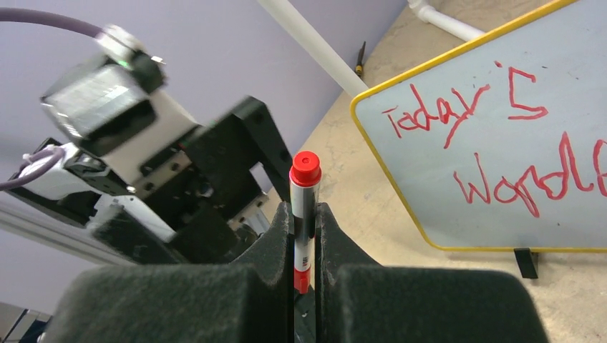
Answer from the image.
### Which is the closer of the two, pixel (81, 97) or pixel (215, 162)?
pixel (81, 97)

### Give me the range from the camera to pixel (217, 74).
72.3 cm

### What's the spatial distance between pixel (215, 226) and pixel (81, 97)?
11.5 cm

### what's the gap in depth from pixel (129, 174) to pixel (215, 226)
3.8 cm

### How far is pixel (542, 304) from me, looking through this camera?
28.5 cm

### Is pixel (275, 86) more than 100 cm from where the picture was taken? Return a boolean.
false

